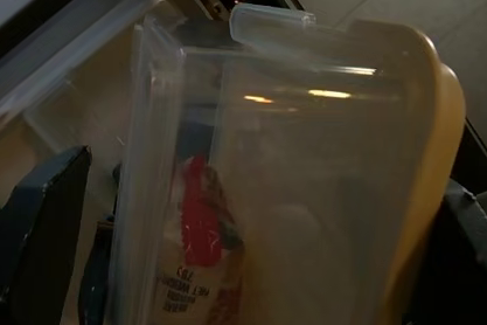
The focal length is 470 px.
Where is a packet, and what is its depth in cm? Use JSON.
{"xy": [200, 265], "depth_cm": 8.6}
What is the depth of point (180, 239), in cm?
8.7
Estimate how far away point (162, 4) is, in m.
0.57
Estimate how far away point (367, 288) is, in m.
0.07
